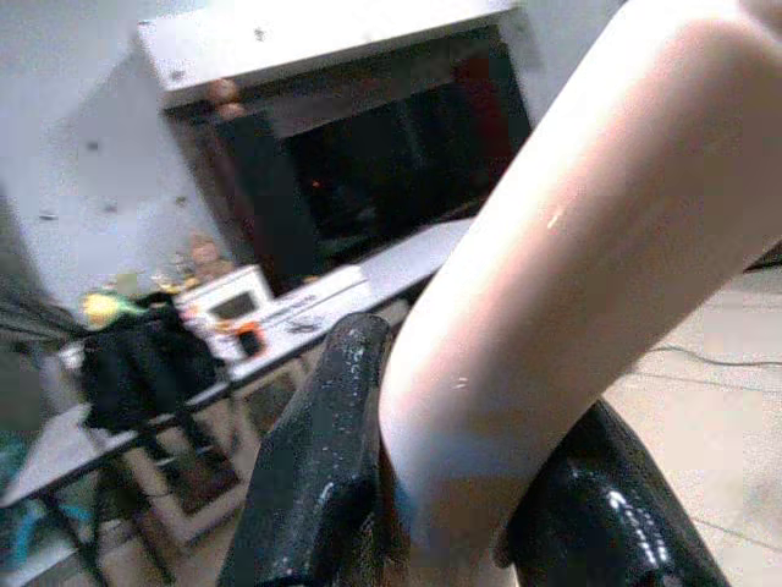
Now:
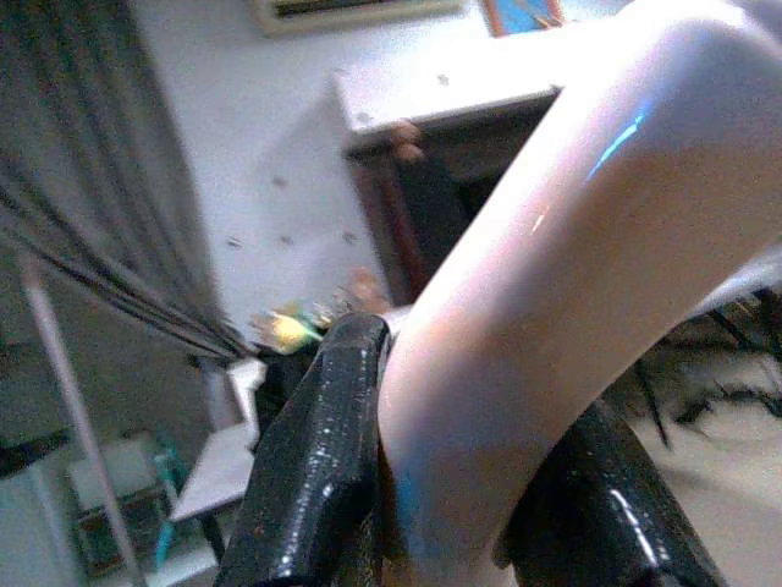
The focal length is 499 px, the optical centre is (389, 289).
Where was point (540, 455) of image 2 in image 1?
on the gripper
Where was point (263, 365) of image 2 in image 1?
[83, 344]
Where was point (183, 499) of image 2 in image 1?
[19, 481]
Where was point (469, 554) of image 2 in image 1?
on the gripper
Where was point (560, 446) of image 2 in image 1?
on the gripper
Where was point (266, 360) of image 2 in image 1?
[89, 335]
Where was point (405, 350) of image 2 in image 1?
on the gripper
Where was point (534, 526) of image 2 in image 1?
on the gripper
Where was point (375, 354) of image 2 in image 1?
on the gripper
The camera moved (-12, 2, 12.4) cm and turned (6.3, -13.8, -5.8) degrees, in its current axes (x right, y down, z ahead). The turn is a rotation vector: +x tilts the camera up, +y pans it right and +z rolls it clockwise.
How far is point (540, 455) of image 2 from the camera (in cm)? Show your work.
Match in image 1: it moves with the camera, so can't triangulate
Depth ~ 6.1 cm
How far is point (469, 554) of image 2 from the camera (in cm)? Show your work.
Match in image 1: it moves with the camera, so can't triangulate
Depth ~ 6.6 cm
